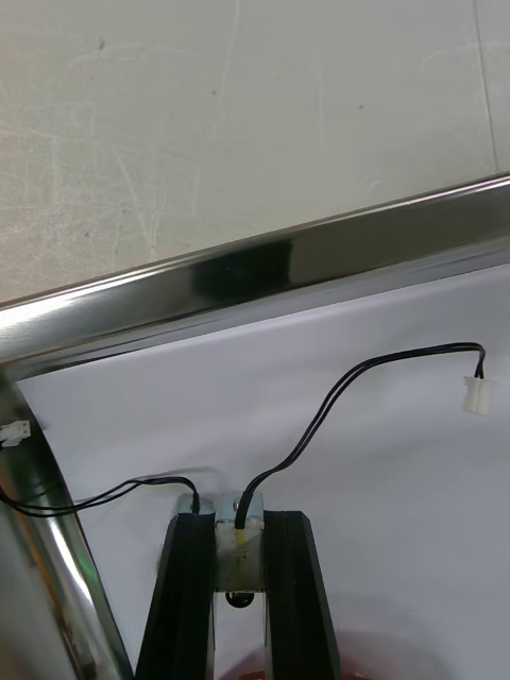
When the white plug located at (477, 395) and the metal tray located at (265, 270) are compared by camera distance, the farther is the white plug.
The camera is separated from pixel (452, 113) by 105mm.
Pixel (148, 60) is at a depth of 102mm.
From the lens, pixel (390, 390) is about 118mm away.
